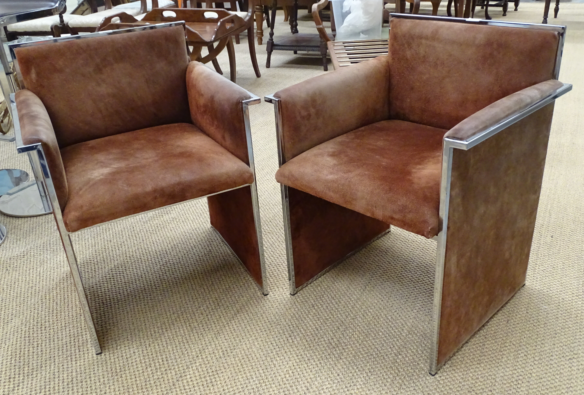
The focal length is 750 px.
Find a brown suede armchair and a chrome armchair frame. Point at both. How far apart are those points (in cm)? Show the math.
Brown suede armchair: pixel (426, 160), depth ≈ 206.8 cm
Chrome armchair frame: pixel (445, 180), depth ≈ 176.5 cm
Difference in the image plane ≈ 6.3 cm
Depth difference = 206.8 - 176.5 = 30.3 cm
Distance = sqrt(difference in the image plane^2 + depth difference^2) = sqrt(6.3^2 + 30.3^2) = 30.9 cm
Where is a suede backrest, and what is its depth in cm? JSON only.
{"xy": [110, 82], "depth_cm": 237.3}
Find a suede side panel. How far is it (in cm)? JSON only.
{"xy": [490, 225], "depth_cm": 196.6}
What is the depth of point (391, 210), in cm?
189.2
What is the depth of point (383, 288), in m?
2.359
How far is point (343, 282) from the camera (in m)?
2.396
